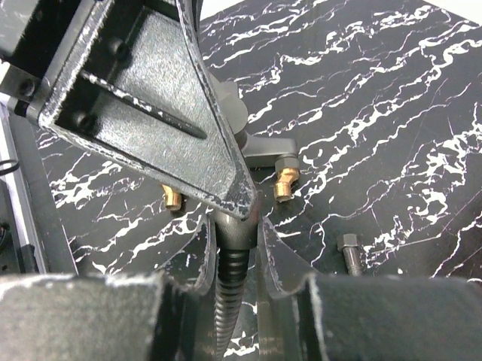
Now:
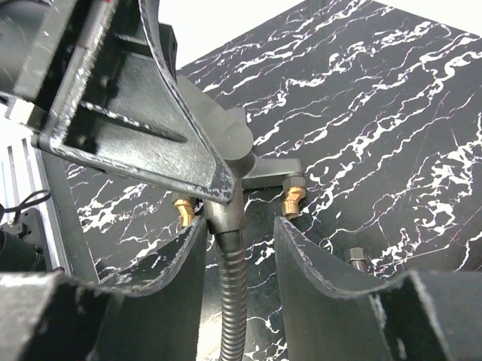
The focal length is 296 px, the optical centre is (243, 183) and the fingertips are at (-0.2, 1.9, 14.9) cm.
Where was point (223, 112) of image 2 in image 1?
[216, 83]
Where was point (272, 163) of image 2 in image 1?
[264, 142]
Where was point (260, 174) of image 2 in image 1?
[252, 154]
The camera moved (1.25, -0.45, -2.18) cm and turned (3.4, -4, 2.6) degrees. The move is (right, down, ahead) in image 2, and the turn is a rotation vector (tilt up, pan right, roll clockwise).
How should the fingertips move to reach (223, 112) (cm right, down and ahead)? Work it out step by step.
Match in image 1: (216, 83)
Lens distortion: small
Without the rotation = (216, 83) rotated by (-3.4, 4, -2.6) degrees = (233, 103)
Shift in x = 233 - 223 = 10 px
Pixels from centre = 233 - 243 = -10 px
Depth = (focal length * move right - pixels from centre * move ahead) / shift = (296 * 1.25 - (-10) * (-2.18)) / 10 = (370 - 21.8) / 10 = 348.2 / 10 = 34.8 cm
Right of the camera = (x - centre x) * depth / focal length = (223 - 243) * 34.8 / 296 = -2.4 cm
Down from the camera = (y - centre y) * depth / focal length = (112 - 183) * 34.8 / 296 = -8.3 cm
From the fingertips = (right, down, depth) - fingertips = (-2.4, -8.3, 34.8) - (-0.2, 1.9, 14.9) = (-2.2, -10.2, 19.9) cm
Between the fingers? no
